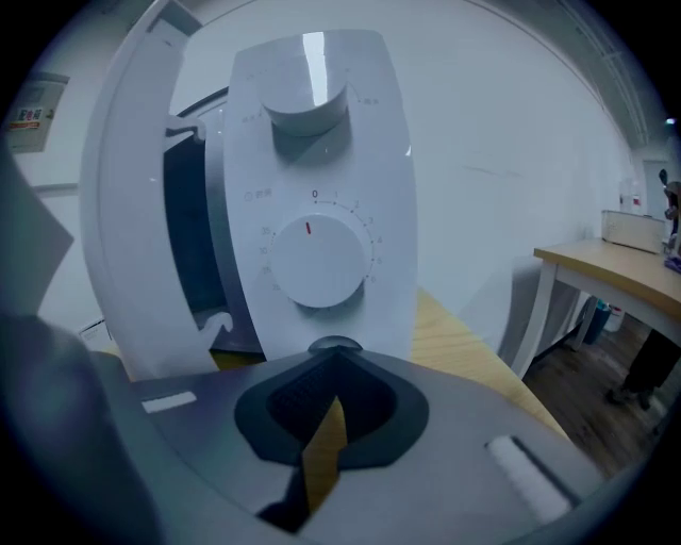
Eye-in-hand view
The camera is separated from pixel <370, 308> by 4 inches.
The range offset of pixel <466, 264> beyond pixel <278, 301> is 11 inches.
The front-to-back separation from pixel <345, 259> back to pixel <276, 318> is 1 inch.
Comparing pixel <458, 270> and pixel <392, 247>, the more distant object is pixel <458, 270>.
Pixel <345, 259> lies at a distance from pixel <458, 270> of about 17 inches.
